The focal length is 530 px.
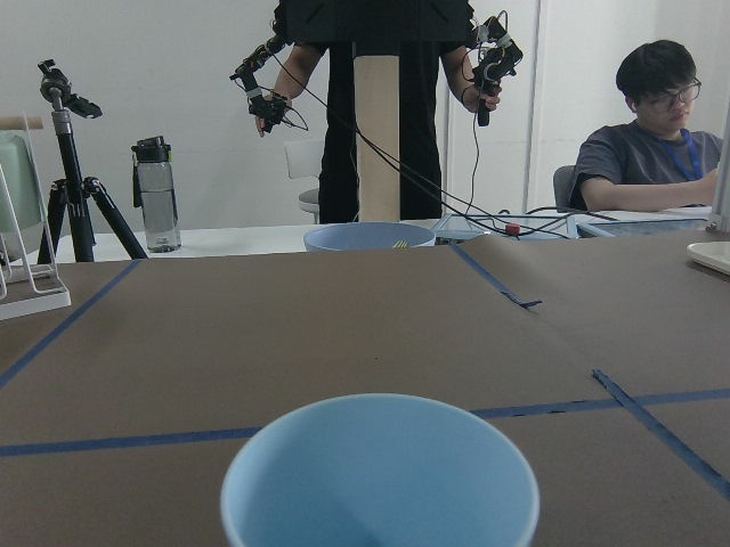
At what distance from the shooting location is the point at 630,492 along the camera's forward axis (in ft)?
0.816

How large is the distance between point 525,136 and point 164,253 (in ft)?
6.569

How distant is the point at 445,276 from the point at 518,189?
2.229m

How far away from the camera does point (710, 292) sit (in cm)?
50.3

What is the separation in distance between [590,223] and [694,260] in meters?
0.565

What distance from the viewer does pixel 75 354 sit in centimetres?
40.4

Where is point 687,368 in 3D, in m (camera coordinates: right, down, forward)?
(0.221, 0.063, 0.363)

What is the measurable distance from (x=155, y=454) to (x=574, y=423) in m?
0.234

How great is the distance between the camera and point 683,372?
0.358m

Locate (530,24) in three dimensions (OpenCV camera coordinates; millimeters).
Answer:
(757, -1157, 2427)

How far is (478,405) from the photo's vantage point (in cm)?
32.5

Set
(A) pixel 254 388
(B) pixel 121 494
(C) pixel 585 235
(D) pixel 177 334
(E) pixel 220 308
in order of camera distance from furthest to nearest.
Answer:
(C) pixel 585 235
(E) pixel 220 308
(D) pixel 177 334
(A) pixel 254 388
(B) pixel 121 494

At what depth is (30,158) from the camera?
511 millimetres

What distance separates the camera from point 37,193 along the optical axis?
522 millimetres

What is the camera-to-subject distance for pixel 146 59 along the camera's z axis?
88.02 inches

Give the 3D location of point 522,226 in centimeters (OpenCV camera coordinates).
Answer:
(31.5, -10.1, 106.3)

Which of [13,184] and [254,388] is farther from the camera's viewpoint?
[13,184]

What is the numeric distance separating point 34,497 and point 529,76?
8.683ft

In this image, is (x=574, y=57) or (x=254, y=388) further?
(x=574, y=57)

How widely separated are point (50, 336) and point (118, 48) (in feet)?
7.138

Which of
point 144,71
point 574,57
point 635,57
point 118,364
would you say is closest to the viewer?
point 118,364

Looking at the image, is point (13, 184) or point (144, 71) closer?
point (13, 184)

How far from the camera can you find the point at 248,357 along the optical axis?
39.6 cm
